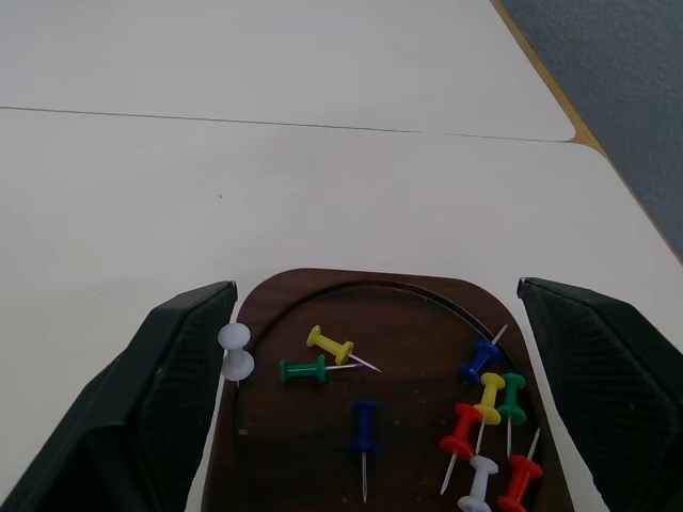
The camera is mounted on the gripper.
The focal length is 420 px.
Q1. The dark brown tray near (407, 303) further away than point (133, 117)?
A1. no

Q2. In the actual world, the dark brown tray near (407, 303) is how far from point (426, 312)?
A2. approx. 0.8 cm

Q3. Estimate how far from the lens point (294, 329) is.
A3. approx. 15.5 cm

Q4. Quick check: how far is point (502, 18) from point (294, 329)?
A4. approx. 36.1 cm

